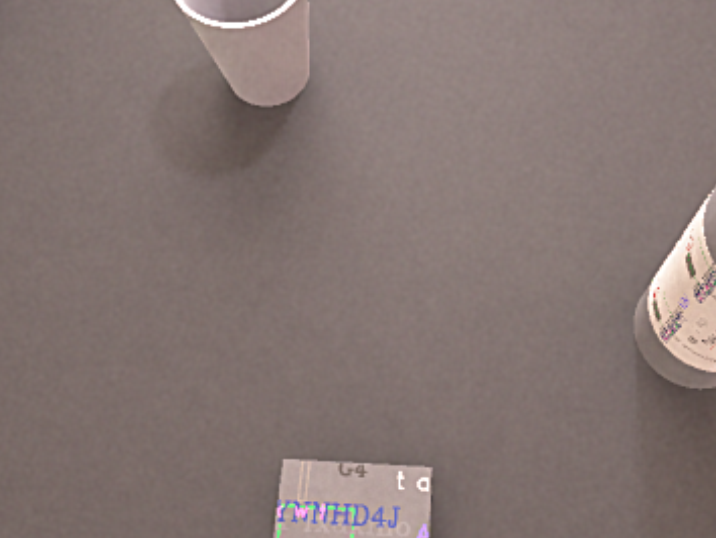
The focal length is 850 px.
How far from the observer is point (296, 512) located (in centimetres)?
47.2

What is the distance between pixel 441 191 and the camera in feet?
1.861

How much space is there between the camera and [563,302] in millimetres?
531

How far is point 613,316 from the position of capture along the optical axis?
1.723 feet

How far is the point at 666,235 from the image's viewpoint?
1.777ft

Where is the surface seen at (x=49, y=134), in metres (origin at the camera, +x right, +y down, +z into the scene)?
(-0.208, -0.093, 0.607)

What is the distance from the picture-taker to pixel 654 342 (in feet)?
1.599

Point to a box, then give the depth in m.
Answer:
[352, 526], 0.466 m

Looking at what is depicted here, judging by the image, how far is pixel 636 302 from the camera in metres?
0.527

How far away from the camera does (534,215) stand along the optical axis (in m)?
0.555
